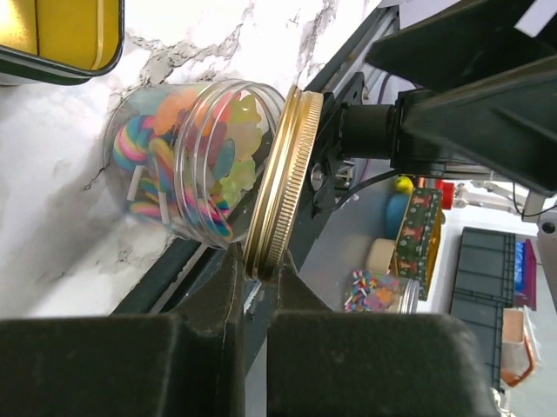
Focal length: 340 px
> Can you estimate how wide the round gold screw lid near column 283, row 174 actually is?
1.4 cm
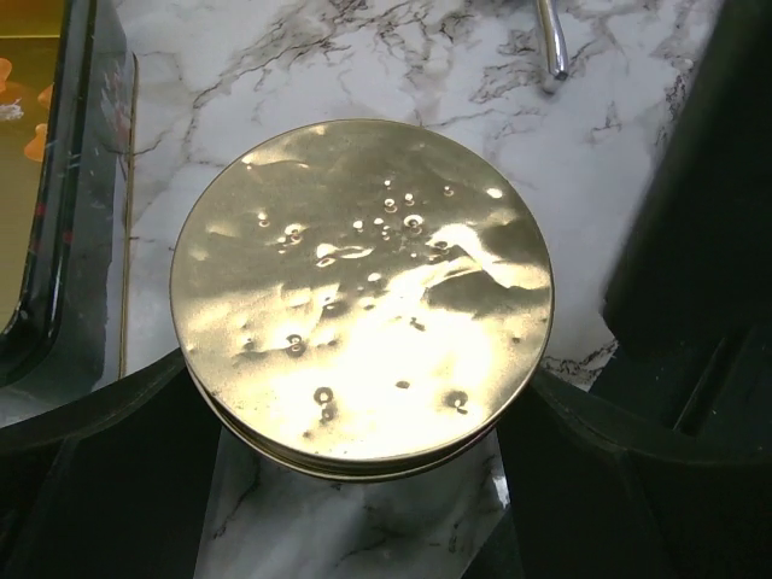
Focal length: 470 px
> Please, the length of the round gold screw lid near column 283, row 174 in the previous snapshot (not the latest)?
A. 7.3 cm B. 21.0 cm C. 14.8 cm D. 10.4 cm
A.
